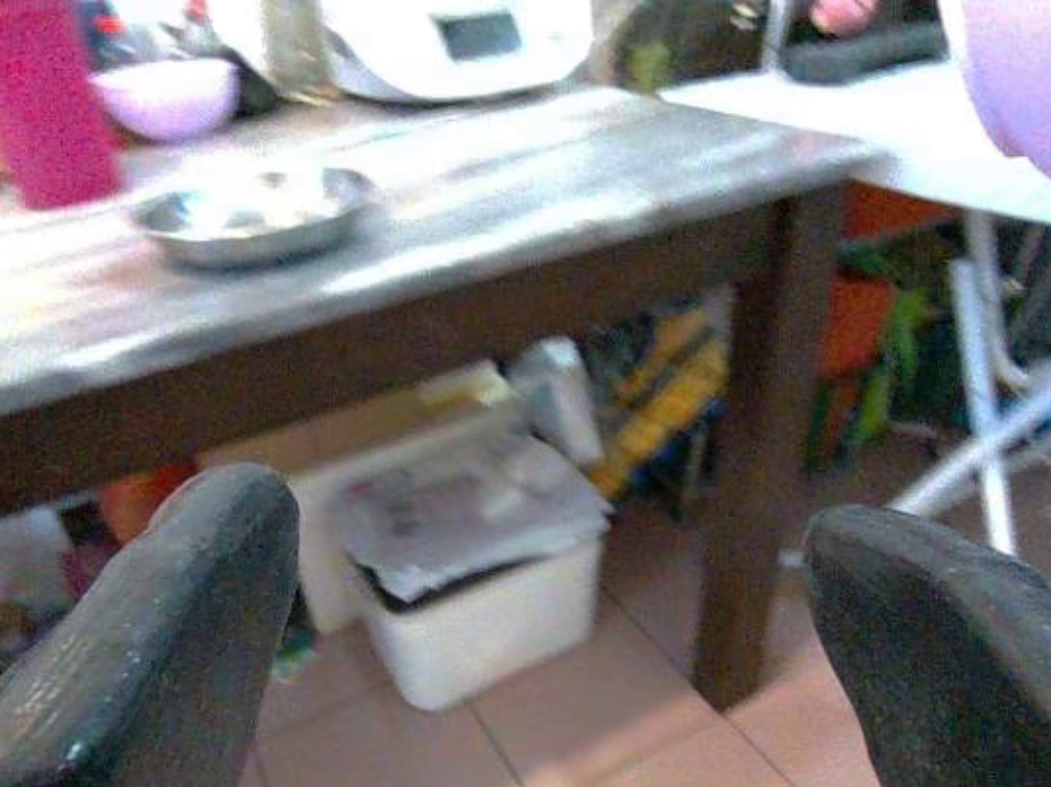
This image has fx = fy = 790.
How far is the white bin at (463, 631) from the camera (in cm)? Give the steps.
True size ~ 30.7 cm
Opposite edges: (373, 643), (593, 614)
Apparent size = sqrt((593 - 373)**2 + (643 - 614)**2) = 222 px
Distance from the camera = focal length * true size / apparent size = 790 * 30.7 / 222 = 109.2 cm
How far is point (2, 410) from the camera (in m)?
0.399
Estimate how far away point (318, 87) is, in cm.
92.8
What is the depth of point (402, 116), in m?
0.774
